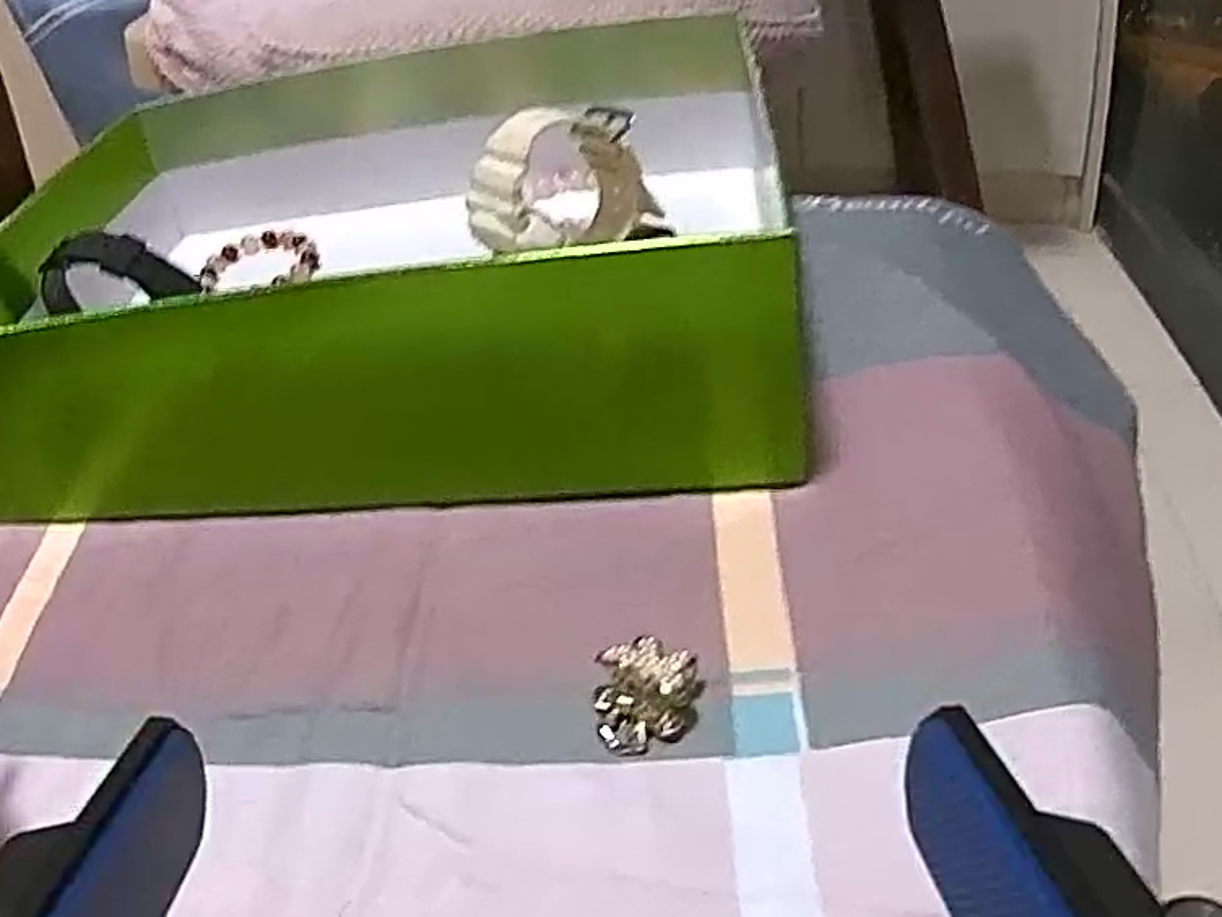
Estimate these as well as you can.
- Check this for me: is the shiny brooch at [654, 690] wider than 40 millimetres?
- no
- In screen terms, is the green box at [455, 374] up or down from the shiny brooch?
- up
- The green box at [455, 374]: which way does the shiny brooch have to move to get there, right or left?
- left
